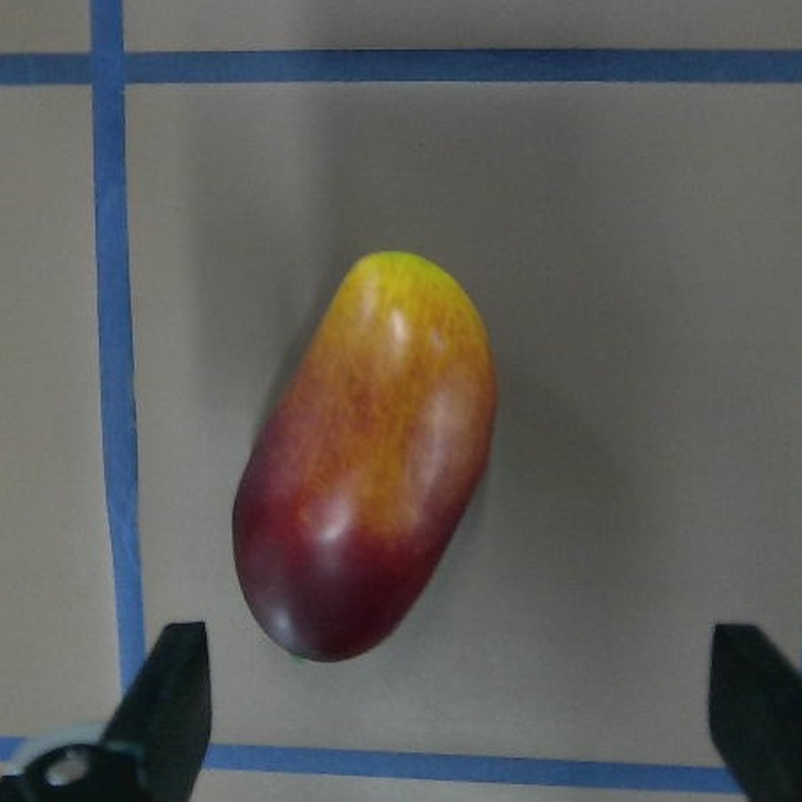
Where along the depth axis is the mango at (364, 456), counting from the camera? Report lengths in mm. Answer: It's roughly 231 millimeters from the lens.
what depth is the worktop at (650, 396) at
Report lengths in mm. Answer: Around 274 millimeters.
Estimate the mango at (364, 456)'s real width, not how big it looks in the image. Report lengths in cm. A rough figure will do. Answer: Roughly 7 centimeters.
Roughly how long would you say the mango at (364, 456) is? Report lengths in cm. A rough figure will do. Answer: It measures roughly 12 centimeters.
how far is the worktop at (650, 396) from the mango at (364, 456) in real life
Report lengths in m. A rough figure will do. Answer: Around 0.11 meters, point to point.
